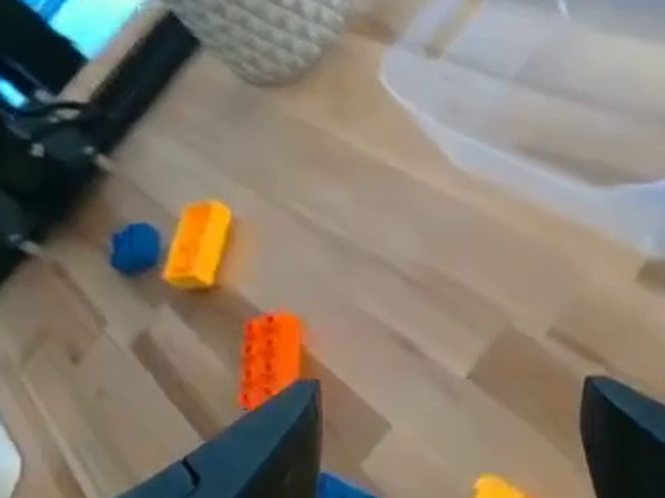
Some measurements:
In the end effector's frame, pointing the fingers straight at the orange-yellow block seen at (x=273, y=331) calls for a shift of 9 cm left and 11 cm down.
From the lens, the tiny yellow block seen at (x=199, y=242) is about 47 cm away.
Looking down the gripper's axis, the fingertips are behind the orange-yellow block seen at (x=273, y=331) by 27 cm.
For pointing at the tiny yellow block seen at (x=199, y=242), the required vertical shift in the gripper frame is down.
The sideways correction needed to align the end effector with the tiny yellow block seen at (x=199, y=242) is 16 cm left.
